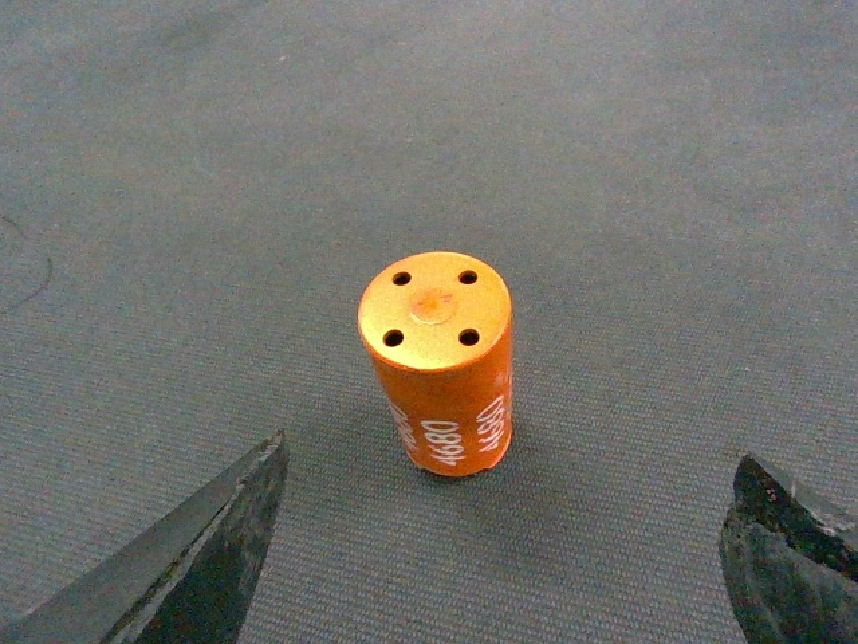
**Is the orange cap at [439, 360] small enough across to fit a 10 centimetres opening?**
Yes.

